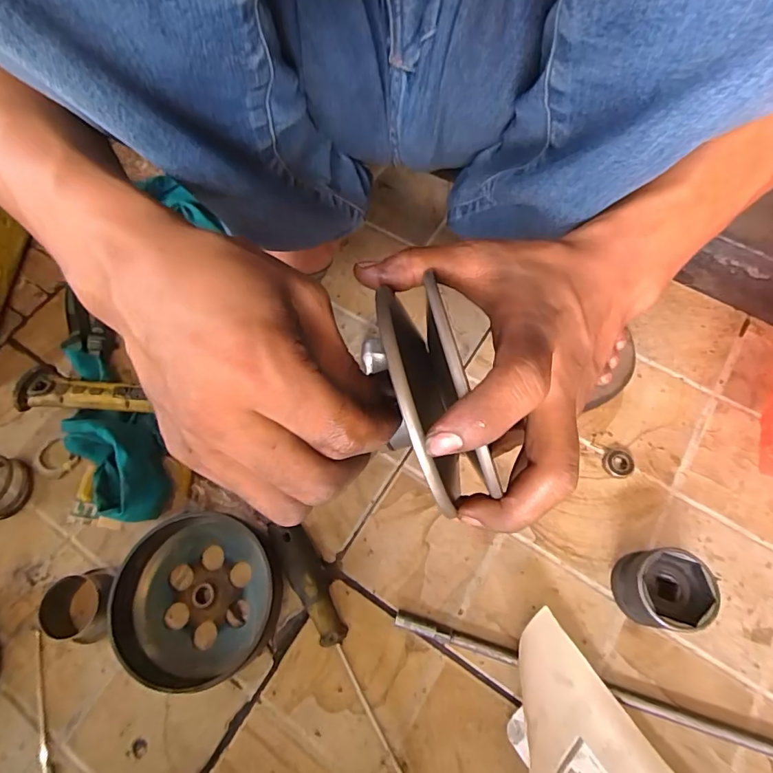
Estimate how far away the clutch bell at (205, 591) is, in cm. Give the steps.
Edge pixels: (194, 512), (194, 693)
Actual size: about 13.5 cm
Size in the image = 693 - 512 = 181 px
Focal length: about 470 px
Distance from the camera = focal length * actual size / size in the image = 470 * 13.5 / 181 = 35.1 cm
